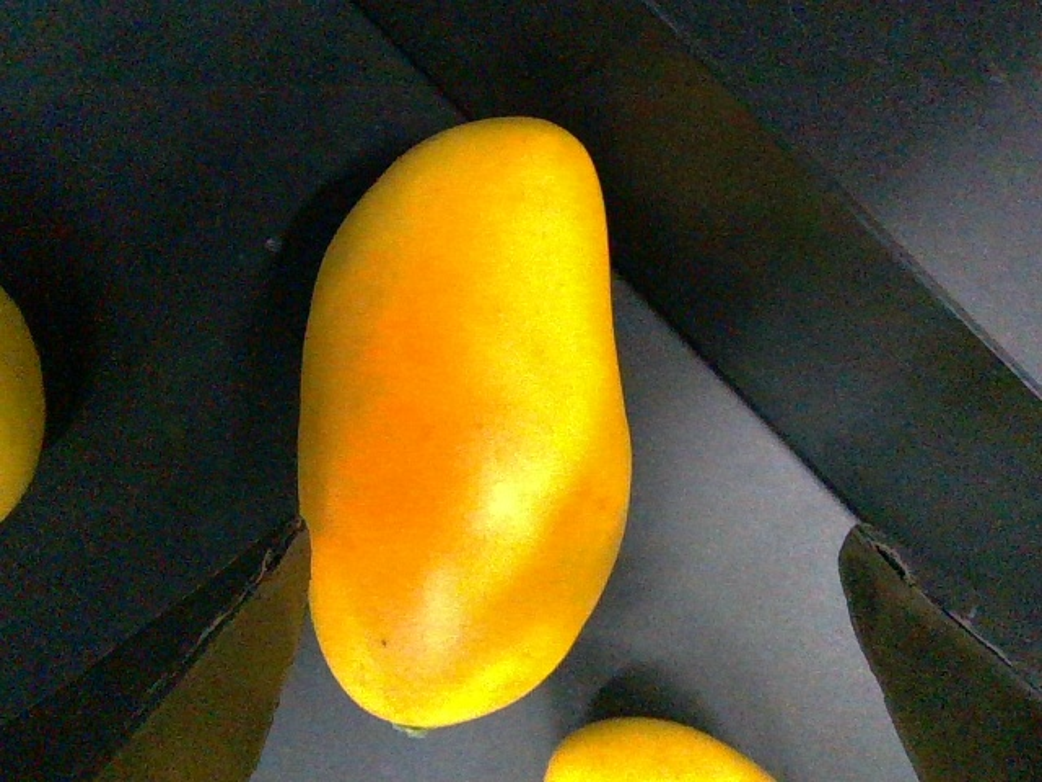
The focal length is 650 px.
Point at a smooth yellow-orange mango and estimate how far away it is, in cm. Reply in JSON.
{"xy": [464, 424], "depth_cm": 10.3}
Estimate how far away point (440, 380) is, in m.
0.105
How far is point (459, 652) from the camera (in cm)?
10.4
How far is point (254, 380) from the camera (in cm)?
16.3
